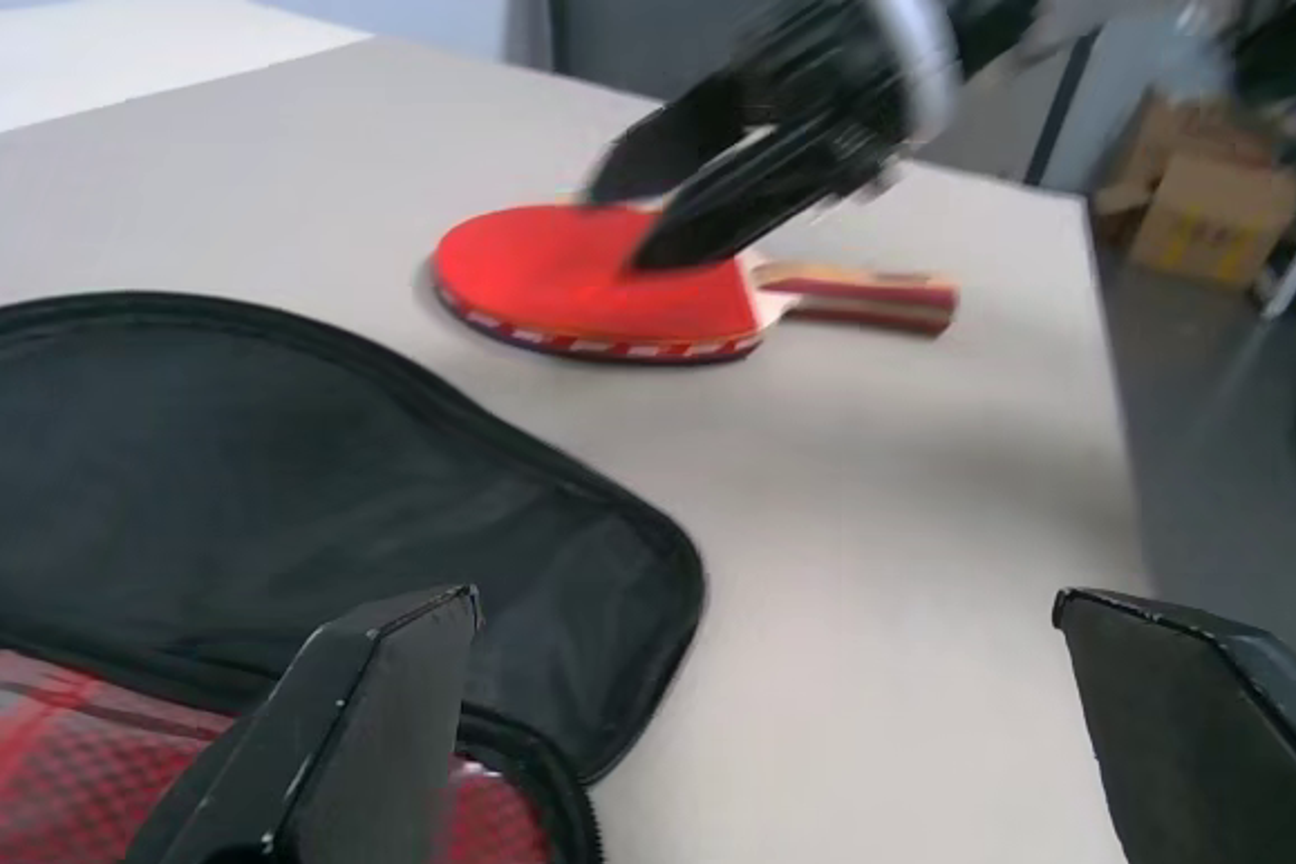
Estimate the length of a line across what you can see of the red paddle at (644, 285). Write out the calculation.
True size ≈ 24.8 cm
Endpoints: (434, 275), (957, 301)
Size in pixels = √((957 − 434)² + (301 − 275)²) = 524 px
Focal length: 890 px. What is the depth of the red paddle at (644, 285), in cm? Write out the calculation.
Distance from the camera = focal length × true size / size in pixels = 890 × 24.8 / 524 = 42.1 cm
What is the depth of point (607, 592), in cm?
26.6
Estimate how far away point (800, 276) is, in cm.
42.8
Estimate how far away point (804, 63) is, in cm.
24.9
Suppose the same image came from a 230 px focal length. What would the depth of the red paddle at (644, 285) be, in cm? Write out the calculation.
Distance from the camera = focal length × true size / size in pixels = 230 × 24.8 / 524 = 10.9 cm
